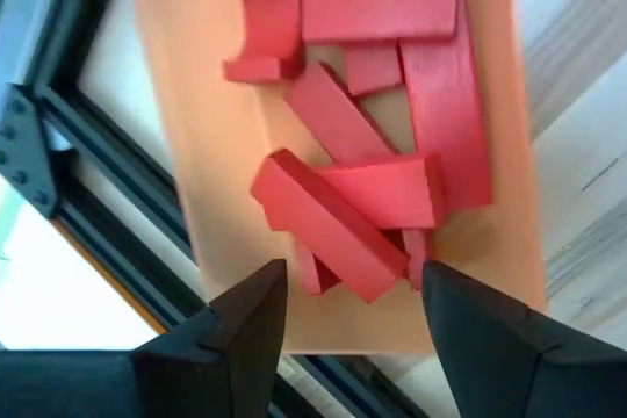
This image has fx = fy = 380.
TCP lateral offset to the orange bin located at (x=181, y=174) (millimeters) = left 67
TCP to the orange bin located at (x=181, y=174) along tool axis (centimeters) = 5
